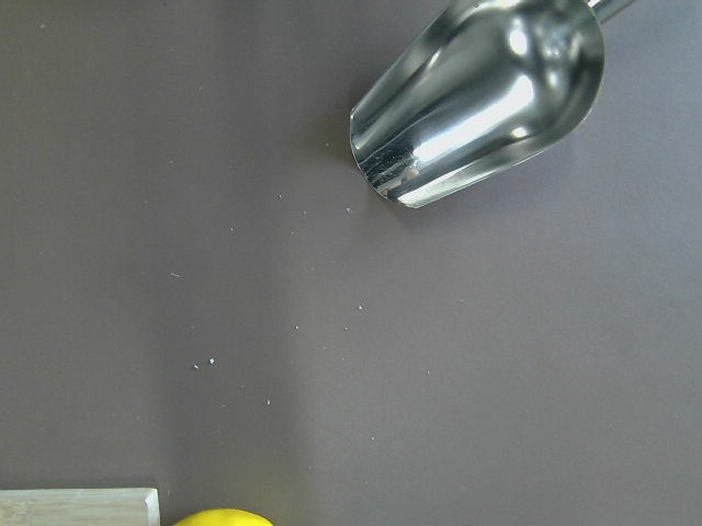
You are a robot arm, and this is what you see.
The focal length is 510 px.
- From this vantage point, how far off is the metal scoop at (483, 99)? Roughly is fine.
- About 29 centimeters.
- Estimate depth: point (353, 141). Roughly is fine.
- About 31 centimeters.
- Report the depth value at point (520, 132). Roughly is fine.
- About 29 centimeters.
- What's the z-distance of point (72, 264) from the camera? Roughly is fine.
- About 33 centimeters.
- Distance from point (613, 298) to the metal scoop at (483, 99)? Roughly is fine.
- About 15 centimeters.
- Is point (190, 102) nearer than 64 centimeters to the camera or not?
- Yes.
